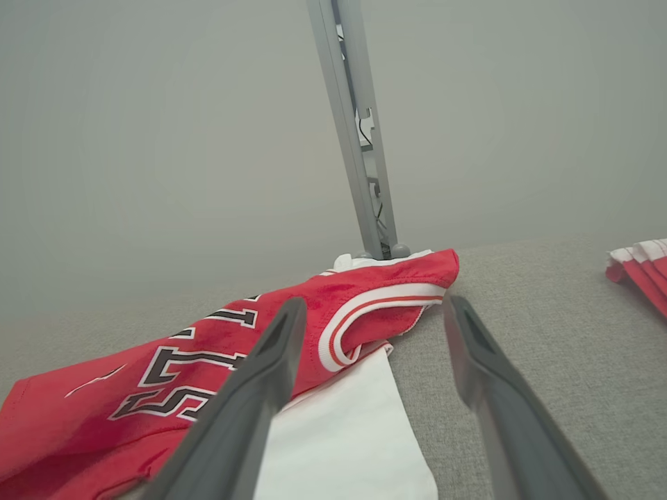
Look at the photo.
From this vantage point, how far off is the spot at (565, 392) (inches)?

about 7.1 inches

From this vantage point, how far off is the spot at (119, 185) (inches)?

about 26.7 inches

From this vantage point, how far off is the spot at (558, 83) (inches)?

about 20.8 inches

